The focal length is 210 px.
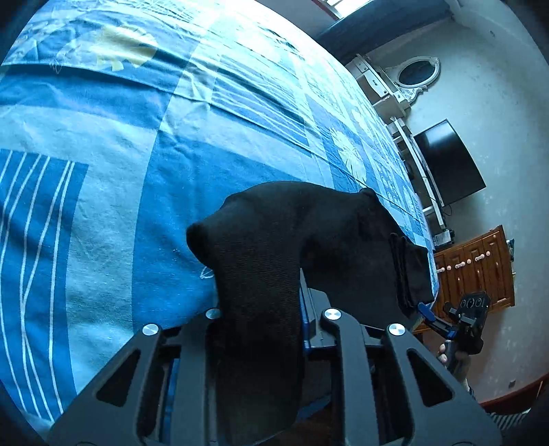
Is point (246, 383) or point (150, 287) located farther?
point (150, 287)

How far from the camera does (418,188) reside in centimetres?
173.4

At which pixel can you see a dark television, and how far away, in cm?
[450, 161], 146.9 cm

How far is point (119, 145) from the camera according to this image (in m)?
0.110

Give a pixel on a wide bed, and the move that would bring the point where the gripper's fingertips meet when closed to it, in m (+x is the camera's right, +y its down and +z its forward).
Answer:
(102, 144), offset (-0.116, -0.087, -0.030)

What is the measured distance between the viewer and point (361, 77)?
2170 mm

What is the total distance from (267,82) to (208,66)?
4.28 inches

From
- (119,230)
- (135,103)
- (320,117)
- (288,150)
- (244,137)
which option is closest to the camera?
(119,230)

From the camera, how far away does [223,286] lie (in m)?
0.085

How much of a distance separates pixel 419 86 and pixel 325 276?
3.110 meters

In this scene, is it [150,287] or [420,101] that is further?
[420,101]

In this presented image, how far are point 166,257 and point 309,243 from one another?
105 mm

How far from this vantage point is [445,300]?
3.865 feet

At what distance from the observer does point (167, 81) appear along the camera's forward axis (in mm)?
156

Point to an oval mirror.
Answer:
[416,71]

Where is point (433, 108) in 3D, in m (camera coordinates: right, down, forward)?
(1.952, -1.391, 1.763)

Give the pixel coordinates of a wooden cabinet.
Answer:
(477, 264)

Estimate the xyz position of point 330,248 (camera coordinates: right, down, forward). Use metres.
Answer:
(0.050, 0.024, 0.181)

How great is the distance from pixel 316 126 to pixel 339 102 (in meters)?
0.328

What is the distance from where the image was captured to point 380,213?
0.325m

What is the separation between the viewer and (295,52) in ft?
1.673
